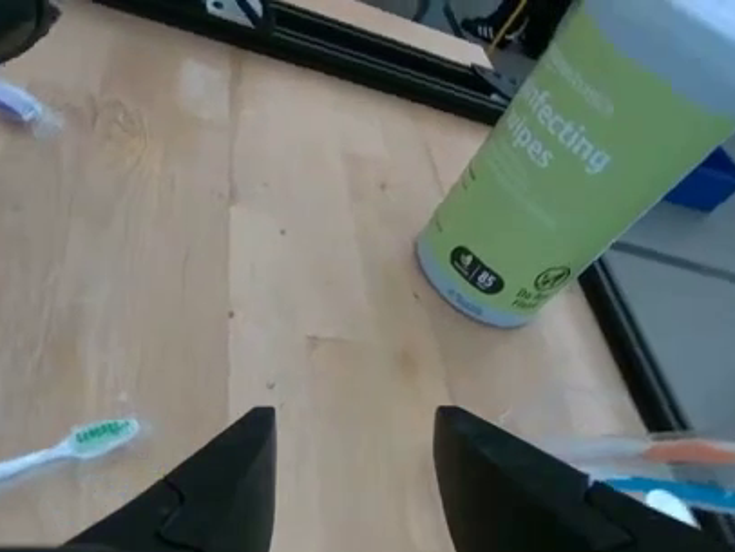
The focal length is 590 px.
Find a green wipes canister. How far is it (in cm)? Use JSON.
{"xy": [659, 71], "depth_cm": 27.5}
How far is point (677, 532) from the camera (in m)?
0.062
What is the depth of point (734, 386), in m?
2.041
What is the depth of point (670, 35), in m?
0.267
